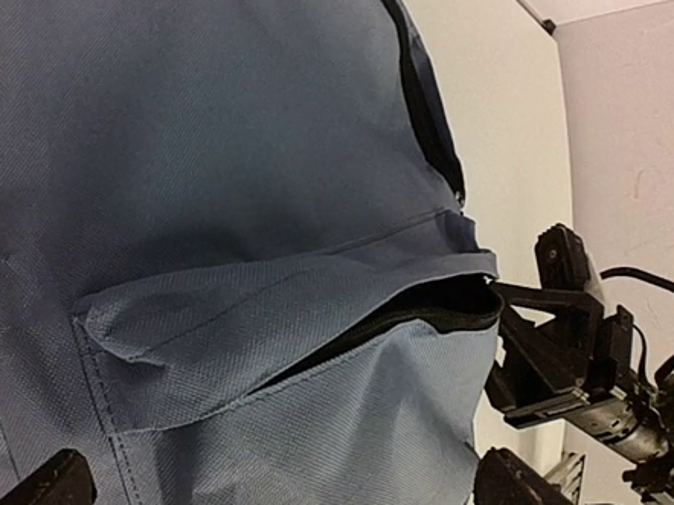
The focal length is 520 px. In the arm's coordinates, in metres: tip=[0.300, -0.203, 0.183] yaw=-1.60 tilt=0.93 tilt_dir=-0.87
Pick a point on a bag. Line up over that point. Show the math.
Bag: pixel (176, 254)
Going straight down, the gripper lands at: (148, 419)
Error right in the image ≈ 0.032 m
Error up in the image ≈ 0.049 m
Image right, in the arm's axes = (cos(yaw), sin(yaw)) = (cos(-1.60), sin(-1.60)) = (-0.029, -1.000)
Image up, in the arm's axes = (-sin(yaw), cos(yaw)) = (1.000, -0.029)
Move = error right * image right + error up * image up = 0.032 * (-0.029, -1.000) + 0.049 * (1.000, -0.029) = (0.048, -0.033) m
Target = tip + move = (0.300, -0.203) + (0.048, -0.033) = (0.348, -0.236) m
Distance to move = sqrt(0.048^2 + (-0.033)^2) = 0.058 m
Lined up before the move (within 0.02 m)? 0.058 >= 0.02, so no
